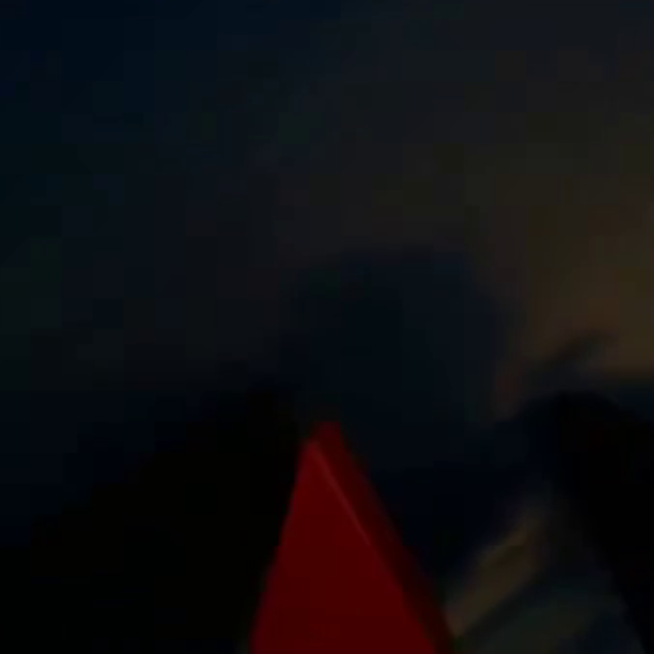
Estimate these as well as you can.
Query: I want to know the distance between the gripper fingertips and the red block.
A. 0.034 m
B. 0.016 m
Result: A
